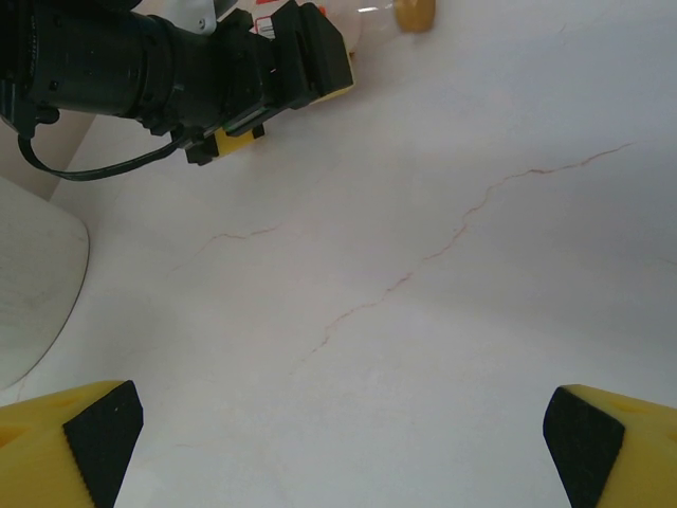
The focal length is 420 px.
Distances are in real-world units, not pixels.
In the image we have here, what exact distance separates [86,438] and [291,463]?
0.19 meters

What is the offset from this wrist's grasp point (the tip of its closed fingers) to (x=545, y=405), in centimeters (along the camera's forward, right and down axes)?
(9.4, 9.4, 3.6)

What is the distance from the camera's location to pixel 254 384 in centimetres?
27.8

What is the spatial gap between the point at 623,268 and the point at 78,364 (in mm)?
444

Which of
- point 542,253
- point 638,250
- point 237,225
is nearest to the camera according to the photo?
point 638,250

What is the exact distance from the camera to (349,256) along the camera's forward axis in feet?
0.92

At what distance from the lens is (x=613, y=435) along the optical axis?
0.07m

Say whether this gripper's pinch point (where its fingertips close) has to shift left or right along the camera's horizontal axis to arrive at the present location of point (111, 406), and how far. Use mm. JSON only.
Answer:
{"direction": "left", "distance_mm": 47}

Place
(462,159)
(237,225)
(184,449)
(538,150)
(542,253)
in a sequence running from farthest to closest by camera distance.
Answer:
(237,225) > (184,449) > (462,159) > (538,150) > (542,253)

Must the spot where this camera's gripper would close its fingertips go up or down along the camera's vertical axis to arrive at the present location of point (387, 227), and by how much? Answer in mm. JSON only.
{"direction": "up", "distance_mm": 51}

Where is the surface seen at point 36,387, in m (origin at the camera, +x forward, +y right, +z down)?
(0.418, -0.305, 0.136)

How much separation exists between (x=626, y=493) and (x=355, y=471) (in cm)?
17.2

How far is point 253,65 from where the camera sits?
0.804 ft

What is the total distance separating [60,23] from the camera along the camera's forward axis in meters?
0.18

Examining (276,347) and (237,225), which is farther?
(237,225)

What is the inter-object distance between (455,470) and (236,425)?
0.14m

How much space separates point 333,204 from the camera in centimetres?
30.6

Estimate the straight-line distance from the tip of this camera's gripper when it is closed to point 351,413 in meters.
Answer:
0.15

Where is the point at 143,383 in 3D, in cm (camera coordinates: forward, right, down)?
(33.6, -15.7, 10.6)

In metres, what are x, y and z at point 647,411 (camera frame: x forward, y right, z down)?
(0.076, 0.058, 0.029)

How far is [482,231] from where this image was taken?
23.7cm

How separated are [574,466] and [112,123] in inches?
26.47

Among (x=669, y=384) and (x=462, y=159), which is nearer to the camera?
(x=669, y=384)

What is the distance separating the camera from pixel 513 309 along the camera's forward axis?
0.21 m

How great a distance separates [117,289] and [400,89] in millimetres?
326

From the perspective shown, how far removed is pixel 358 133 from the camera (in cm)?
32.2

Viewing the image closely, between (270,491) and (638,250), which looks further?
(270,491)
